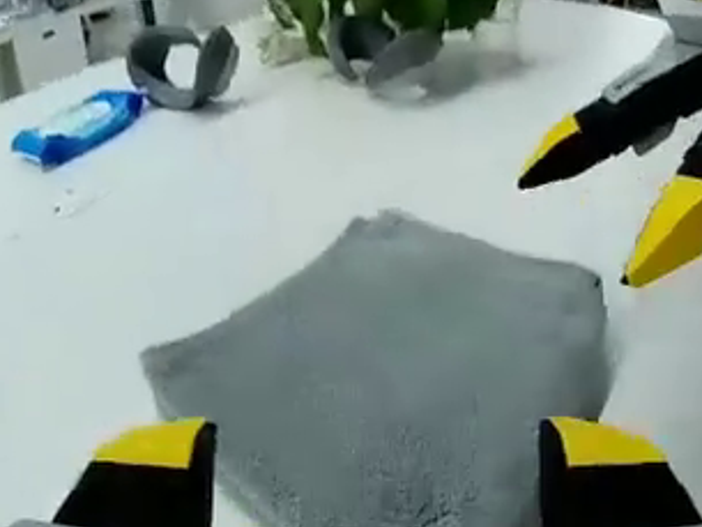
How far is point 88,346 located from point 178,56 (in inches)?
30.14

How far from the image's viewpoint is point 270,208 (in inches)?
15.23

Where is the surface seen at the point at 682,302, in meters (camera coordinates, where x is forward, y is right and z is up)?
(0.265, 0.215, -0.032)

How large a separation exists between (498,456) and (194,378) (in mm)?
129

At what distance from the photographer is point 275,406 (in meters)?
0.19

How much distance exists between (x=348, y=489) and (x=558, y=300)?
0.13 m

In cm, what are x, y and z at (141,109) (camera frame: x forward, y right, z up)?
(59.7, -29.0, 20.0)

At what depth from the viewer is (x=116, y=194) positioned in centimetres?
42.1

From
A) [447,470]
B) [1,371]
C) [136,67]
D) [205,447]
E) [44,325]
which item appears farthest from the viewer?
[136,67]

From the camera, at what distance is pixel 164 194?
0.42m

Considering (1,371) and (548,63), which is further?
(548,63)

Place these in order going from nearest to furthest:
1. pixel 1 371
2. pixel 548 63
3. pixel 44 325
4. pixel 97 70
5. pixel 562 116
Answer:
1. pixel 1 371
2. pixel 44 325
3. pixel 562 116
4. pixel 548 63
5. pixel 97 70

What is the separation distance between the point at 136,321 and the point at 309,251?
12.7 cm

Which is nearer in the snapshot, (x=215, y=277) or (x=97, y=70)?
(x=215, y=277)

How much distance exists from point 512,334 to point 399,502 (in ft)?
0.31

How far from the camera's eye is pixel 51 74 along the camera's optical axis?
211.9 centimetres

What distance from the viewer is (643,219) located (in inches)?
13.48

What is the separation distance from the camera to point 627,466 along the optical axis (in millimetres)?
81

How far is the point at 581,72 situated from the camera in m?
0.67

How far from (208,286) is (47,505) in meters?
0.18

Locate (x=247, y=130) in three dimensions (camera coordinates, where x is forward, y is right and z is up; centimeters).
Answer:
(52.2, -11.8, 14.6)

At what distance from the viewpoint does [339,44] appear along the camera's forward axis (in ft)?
2.03

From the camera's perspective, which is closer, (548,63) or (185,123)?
(185,123)
